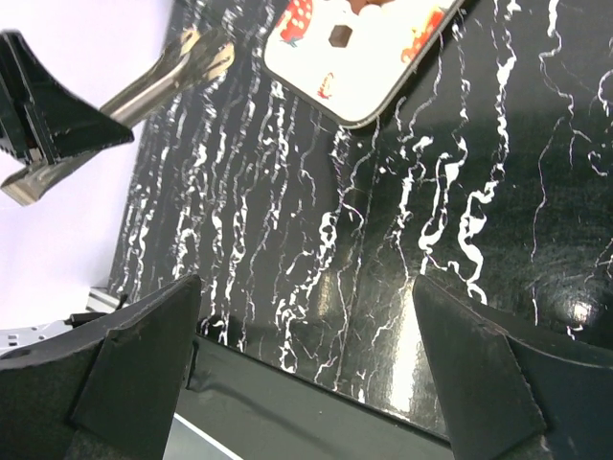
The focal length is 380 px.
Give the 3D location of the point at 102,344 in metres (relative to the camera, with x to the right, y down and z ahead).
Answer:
(-0.045, 0.024, 0.080)

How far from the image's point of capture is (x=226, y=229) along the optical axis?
0.583 metres

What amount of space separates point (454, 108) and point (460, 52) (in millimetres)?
66

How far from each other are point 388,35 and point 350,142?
13.7cm

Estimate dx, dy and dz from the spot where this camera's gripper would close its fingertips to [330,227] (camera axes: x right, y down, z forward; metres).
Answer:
(0.027, -0.027, 0.315)

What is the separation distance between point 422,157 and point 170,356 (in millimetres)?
357

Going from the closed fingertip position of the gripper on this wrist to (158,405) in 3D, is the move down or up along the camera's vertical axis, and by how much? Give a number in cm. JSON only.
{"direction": "down", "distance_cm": 3.0}

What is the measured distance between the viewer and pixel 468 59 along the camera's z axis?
1.297 feet

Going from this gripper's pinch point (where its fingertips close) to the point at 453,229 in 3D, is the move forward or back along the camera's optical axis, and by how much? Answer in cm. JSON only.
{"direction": "forward", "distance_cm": 22.5}

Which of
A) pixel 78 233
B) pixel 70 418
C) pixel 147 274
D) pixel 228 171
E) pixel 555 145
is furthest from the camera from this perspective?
pixel 78 233

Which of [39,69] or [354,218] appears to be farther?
[354,218]

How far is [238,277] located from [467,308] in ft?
1.543

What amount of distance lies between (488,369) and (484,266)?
0.289m

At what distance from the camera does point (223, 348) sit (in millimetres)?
537

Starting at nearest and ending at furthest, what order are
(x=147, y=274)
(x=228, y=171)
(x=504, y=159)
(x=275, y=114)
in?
1. (x=504, y=159)
2. (x=275, y=114)
3. (x=228, y=171)
4. (x=147, y=274)

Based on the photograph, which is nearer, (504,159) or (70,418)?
(70,418)

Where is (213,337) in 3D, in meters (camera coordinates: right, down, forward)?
(-0.145, 0.155, 0.559)

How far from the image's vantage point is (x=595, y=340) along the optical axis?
0.956 feet

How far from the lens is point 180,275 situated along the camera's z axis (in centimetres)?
63.5

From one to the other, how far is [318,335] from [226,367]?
0.164 m

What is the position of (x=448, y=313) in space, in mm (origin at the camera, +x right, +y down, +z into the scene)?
(42, 24, 112)

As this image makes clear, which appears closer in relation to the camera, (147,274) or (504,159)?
(504,159)

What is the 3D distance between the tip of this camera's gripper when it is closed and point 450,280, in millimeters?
259

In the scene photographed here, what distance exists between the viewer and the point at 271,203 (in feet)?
1.752

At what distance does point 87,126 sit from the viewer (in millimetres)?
334

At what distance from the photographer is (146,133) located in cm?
80.2

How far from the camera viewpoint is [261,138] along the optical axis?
573 mm
